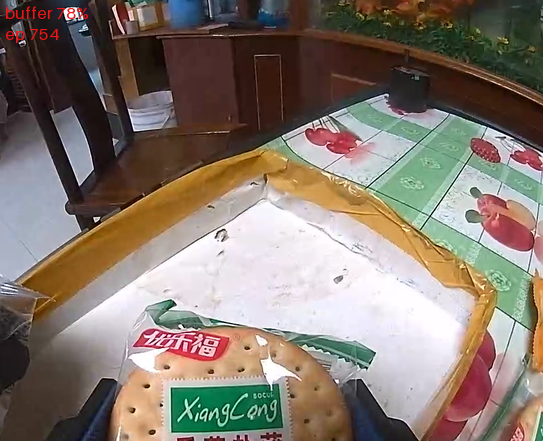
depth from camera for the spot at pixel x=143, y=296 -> 0.20 m
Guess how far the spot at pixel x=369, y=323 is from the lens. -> 0.19 m
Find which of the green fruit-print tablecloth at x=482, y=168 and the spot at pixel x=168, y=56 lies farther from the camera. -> The spot at pixel x=168, y=56
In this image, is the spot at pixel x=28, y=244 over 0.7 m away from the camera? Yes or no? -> Yes
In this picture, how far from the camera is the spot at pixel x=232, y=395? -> 0.09 m
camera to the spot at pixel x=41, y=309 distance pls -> 0.17 m
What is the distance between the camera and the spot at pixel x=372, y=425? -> 0.08 m
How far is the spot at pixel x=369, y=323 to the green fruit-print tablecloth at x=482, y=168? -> 0.27 m
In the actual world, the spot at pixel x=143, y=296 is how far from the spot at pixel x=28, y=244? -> 1.61 m
